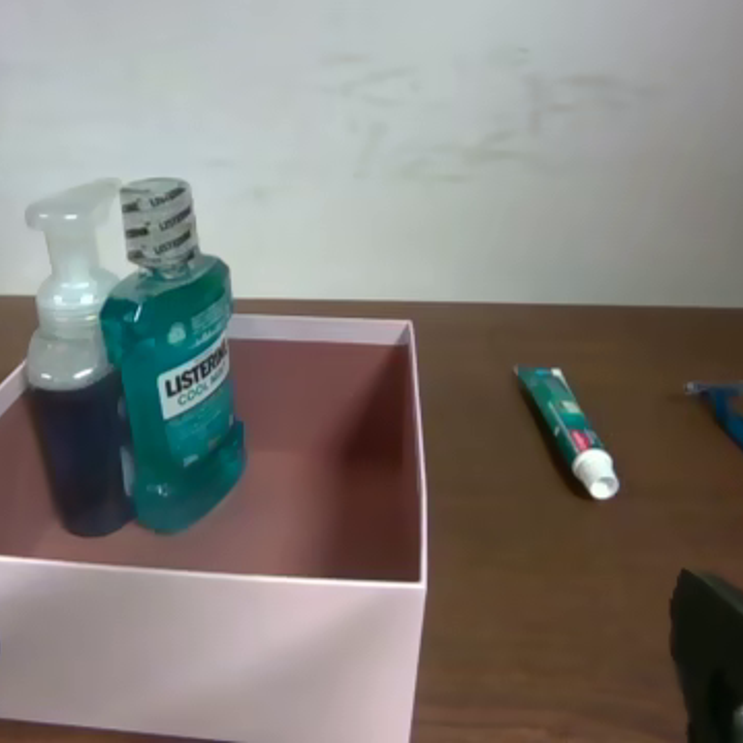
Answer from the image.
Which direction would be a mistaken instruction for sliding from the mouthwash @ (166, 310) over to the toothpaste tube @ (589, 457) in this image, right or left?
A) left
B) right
A

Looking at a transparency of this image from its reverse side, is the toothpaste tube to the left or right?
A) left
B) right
A

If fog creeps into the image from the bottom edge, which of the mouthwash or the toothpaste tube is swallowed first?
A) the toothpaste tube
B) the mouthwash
A

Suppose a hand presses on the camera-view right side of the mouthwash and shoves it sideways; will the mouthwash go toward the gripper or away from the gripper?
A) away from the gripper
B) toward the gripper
A

